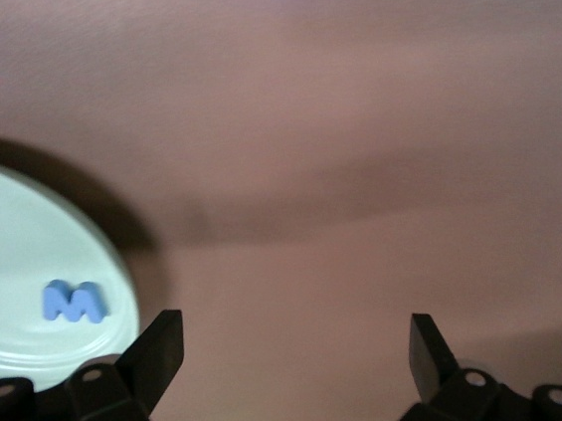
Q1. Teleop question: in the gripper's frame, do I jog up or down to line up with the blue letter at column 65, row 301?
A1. down

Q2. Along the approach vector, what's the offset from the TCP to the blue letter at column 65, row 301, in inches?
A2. 3.5

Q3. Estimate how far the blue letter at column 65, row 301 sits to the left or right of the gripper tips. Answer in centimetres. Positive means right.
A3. -16.1

